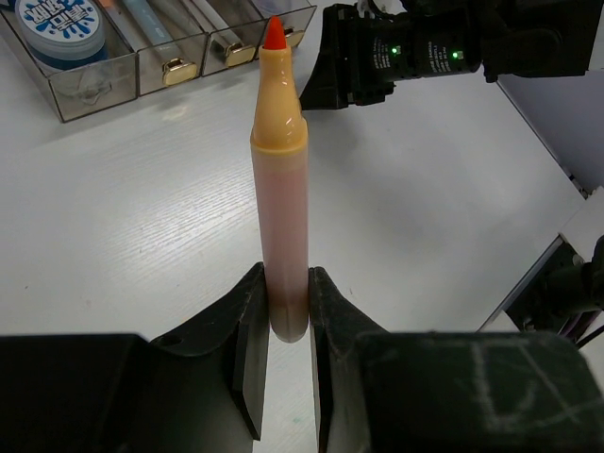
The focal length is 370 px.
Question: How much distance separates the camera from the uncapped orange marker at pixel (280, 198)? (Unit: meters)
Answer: around 0.091 meters

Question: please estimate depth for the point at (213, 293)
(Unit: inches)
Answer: around 13.6 inches

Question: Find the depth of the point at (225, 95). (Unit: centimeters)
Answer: around 42.9 centimeters

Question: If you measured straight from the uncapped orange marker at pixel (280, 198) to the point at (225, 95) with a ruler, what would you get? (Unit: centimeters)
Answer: around 38.0 centimeters

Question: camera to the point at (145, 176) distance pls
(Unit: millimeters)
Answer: around 359 millimeters

